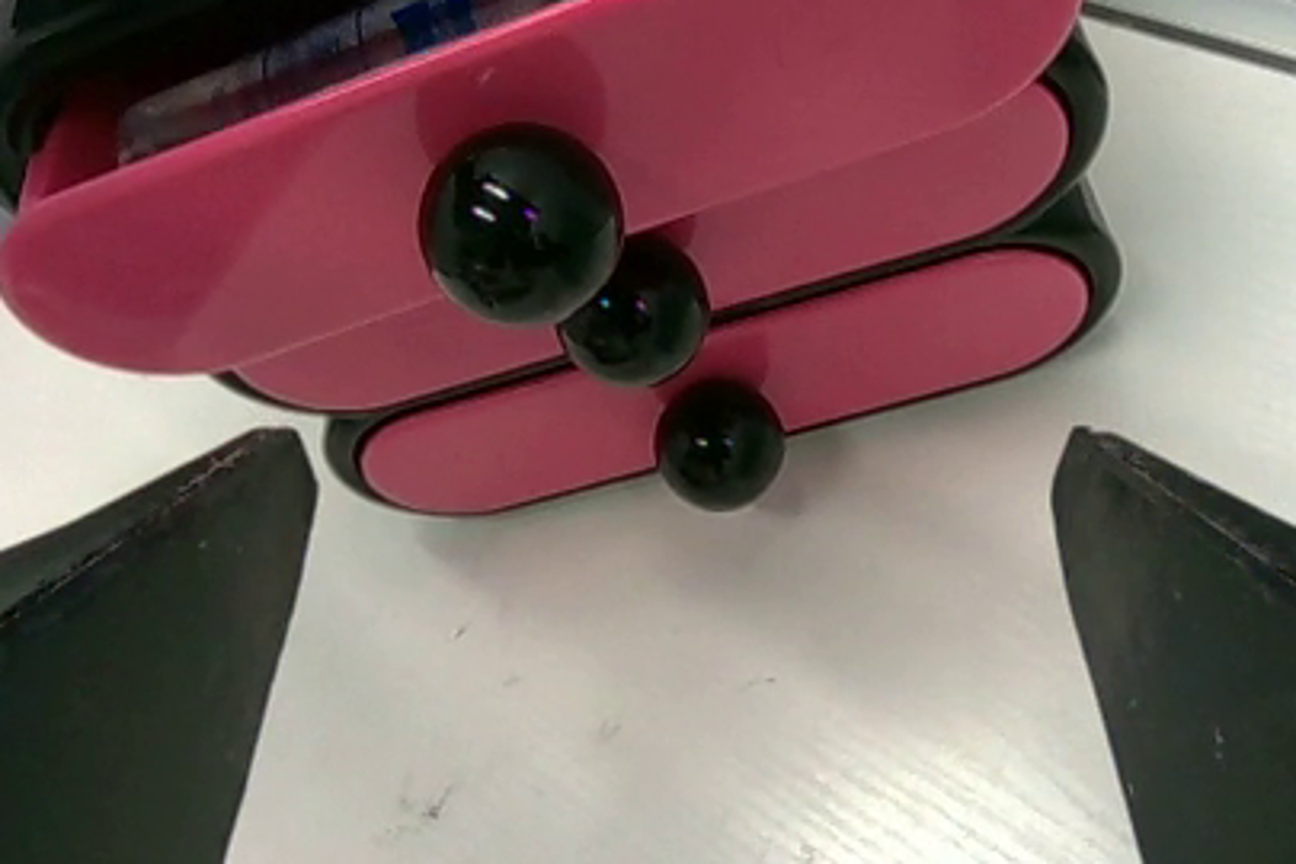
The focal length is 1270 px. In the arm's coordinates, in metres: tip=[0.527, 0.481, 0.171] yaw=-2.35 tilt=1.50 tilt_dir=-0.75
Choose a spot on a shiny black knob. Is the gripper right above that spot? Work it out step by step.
Shiny black knob: pixel (520, 225)
Spot straight below the gripper: (902, 802)
Error right in the image ≈ -0.024 m
Error up in the image ≈ 0.043 m
Image right, in the arm's axes = (cos(yaw), sin(yaw)) = (cos(-2.35), sin(-2.35)) = (-0.703, -0.711)
Image up, in the arm's axes = (-sin(yaw), cos(yaw)) = (0.711, -0.703)
Move = error right · image right + error up · image up = -0.024 · (-0.703, -0.711) + 0.043 · (0.711, -0.703) = (0.047, -0.013) m
Goal = tip + move = (0.527, 0.481) + (0.047, -0.013) = (0.574, 0.468) m
Distance to move = √(0.047² + (-0.013)²) = 0.049 m
Lined up (within 0.02 m)? 0.049 ≥ 0.02, so no
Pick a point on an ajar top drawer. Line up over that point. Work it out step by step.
Ajar top drawer: pixel (766, 46)
Spot straight below the gripper: (902, 802)
Error right in the image ≈ 0.015 m, ignoring height (the point only appears left of the landing spot because of the viewpoint)
Error up in the image ≈ 0.065 m
Image right, in the arm's axes = (cos(yaw), sin(yaw)) = (cos(-2.35), sin(-2.35)) = (-0.703, -0.711)
Image up, in the arm's axes = (-sin(yaw), cos(yaw)) = (0.711, -0.703)
Move = error right · image right + error up · image up = 0.015 · (-0.703, -0.711) + 0.065 · (0.711, -0.703) = (0.036, -0.056) m
Goal = tip + move = (0.527, 0.481) + (0.036, -0.056) = (0.563, 0.425) m
Distance to move = √(0.036² + (-0.056)²) = 0.067 m
Already lined up (within 0.02 m)? 0.067 ≥ 0.02, so no
